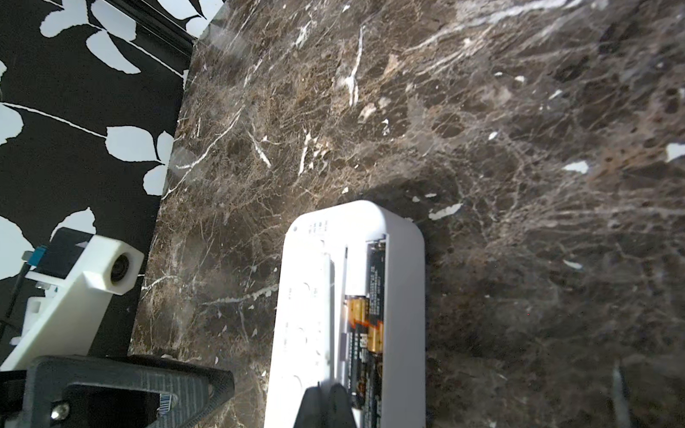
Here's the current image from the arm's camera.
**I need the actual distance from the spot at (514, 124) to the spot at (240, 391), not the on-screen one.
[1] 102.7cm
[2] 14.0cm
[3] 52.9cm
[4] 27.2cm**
4

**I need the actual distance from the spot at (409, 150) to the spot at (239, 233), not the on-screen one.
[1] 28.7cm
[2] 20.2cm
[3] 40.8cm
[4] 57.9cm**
2

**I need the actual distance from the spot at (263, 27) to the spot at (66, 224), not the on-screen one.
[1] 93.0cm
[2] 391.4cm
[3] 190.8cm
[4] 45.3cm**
4

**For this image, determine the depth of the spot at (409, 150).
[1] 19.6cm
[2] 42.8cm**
1

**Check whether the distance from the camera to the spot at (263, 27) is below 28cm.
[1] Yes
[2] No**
2

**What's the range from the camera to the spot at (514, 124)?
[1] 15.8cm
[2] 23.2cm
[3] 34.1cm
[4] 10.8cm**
1

